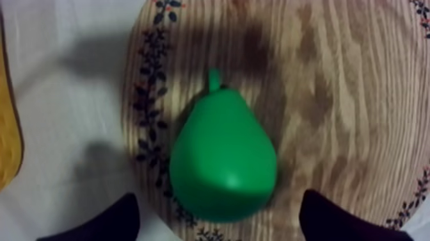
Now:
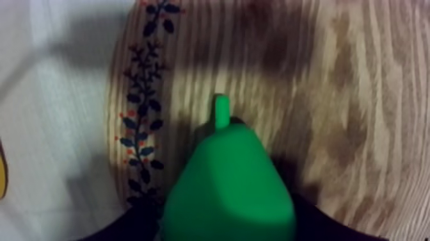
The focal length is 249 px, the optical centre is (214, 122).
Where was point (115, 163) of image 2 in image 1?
[127, 127]
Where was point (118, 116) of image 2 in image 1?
[132, 86]
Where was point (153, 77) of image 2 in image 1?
[160, 54]
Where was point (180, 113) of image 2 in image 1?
[181, 83]
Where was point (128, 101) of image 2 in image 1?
[141, 74]
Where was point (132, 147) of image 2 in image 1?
[143, 111]
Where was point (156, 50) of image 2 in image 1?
[163, 34]
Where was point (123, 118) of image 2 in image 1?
[136, 87]
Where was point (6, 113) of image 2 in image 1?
[27, 93]
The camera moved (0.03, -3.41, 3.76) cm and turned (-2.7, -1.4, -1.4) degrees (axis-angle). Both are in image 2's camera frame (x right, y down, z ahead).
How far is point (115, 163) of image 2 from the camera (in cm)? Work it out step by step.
Match in image 1: (127, 127)
Lens distortion: too large to triangulate
Depth ≈ 16.1 cm
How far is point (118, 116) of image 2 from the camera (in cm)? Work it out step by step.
Match in image 1: (132, 86)
Lens distortion: too large to triangulate
Depth ≈ 15.2 cm
